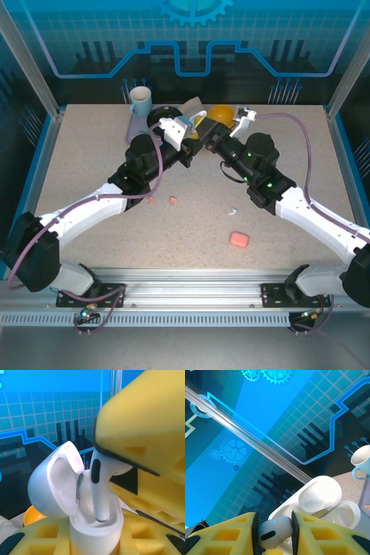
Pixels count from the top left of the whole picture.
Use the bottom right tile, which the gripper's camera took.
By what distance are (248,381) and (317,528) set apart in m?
0.617

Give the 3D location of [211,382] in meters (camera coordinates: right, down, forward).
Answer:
(-0.293, -0.356, 0.657)

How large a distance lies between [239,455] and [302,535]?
0.751 m

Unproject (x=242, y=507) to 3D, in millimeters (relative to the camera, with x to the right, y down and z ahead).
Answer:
(-165, 214, 704)

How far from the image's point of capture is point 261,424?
0.730 meters

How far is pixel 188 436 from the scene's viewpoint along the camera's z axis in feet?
2.292

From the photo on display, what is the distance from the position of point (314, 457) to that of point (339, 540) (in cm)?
69.4

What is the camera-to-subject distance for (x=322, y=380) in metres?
0.454

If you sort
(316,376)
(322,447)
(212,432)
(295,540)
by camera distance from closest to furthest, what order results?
1. (295,540)
2. (316,376)
3. (322,447)
4. (212,432)

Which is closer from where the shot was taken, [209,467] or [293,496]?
[293,496]

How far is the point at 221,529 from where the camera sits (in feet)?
0.224

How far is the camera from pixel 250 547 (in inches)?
2.63

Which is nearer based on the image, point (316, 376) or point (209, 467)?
point (316, 376)

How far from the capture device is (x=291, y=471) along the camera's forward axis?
0.869 meters

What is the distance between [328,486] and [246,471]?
0.701 meters

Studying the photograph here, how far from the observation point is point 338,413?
1.675 ft

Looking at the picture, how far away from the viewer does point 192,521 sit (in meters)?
0.600
